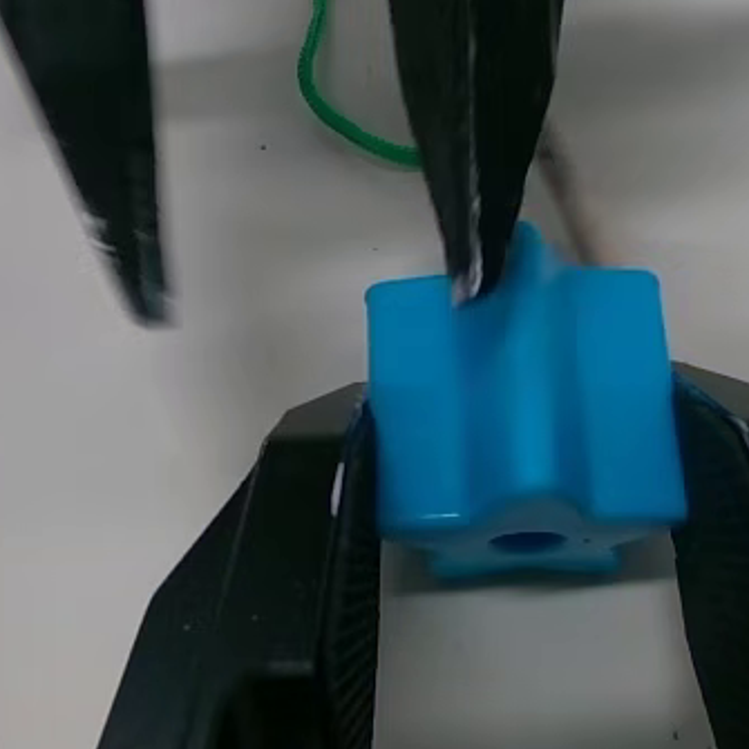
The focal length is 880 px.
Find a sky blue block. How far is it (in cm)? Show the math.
Pixel: (524, 401)
Edge pixels: (372, 411), (672, 385)
Span in the image = √((672 − 372)² + (411 − 385)²) = 301 px
True span ≈ 2.9 cm
Distance from the camera = focal length × true span ÷ span in the image = 880 × 2.9 ÷ 301 = 8.5 cm
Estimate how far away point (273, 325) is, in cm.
11.0
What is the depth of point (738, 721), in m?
0.07
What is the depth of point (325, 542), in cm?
6.5
